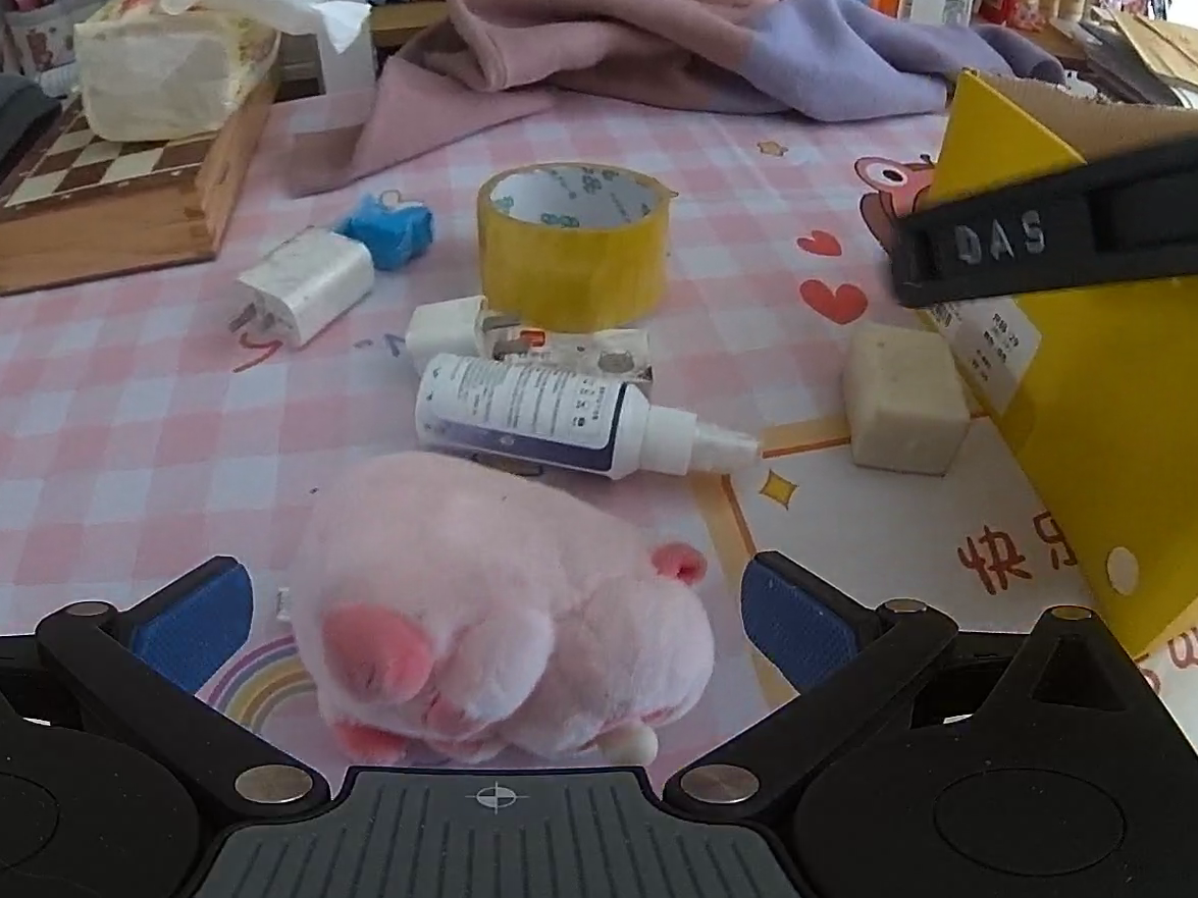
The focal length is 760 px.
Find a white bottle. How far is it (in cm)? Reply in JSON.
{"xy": [528, 412], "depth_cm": 25.1}
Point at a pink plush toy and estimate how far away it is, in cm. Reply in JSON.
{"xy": [472, 610], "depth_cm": 15.2}
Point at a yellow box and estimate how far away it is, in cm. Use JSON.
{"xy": [1123, 403], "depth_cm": 19.7}
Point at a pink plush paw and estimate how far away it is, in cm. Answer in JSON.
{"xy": [381, 655], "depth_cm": 14.0}
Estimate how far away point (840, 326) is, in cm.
31.8
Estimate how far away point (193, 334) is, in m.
0.332
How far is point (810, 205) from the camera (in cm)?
39.3
